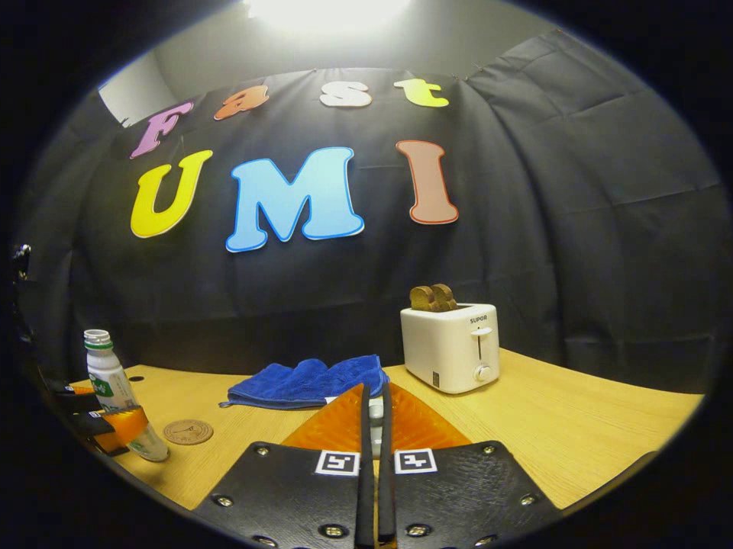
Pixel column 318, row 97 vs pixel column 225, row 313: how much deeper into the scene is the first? 0.145 m.
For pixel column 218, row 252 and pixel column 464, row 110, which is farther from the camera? Pixel column 464, row 110.
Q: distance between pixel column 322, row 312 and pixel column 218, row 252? 0.315 m.
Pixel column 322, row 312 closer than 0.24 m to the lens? No.
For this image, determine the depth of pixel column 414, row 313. 0.444 m.
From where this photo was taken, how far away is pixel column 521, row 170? 0.558 m.
